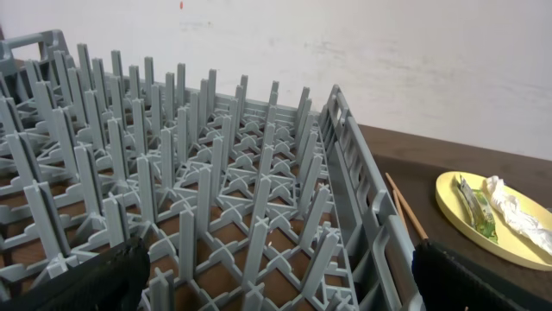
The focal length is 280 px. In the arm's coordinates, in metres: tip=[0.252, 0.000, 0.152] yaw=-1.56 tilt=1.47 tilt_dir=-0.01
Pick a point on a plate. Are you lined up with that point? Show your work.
Plate: pixel (514, 249)
Spot straight below the gripper: below the image
Error right in the image ≈ 0.344 m
Error up in the image ≈ 0.181 m
Image right, in the arm's axes = (cos(yaw), sin(yaw)) = (cos(-1.56), sin(-1.56)) = (0.011, -1.000)
Image up, in the arm's axes = (-sin(yaw), cos(yaw)) = (1.000, 0.011)
Move = error right × image right + error up × image up = 0.344 × (0.011, -1.000) + 0.181 × (1.000, 0.011) = (0.185, -0.342) m
Target = tip + move = (0.252, 0.000) + (0.185, -0.342) = (0.437, -0.342) m
Distance to move = √(0.185² + (-0.342)²) = 0.389 m
Lined up (within 0.02 m)? 0.389 ≥ 0.02, so no
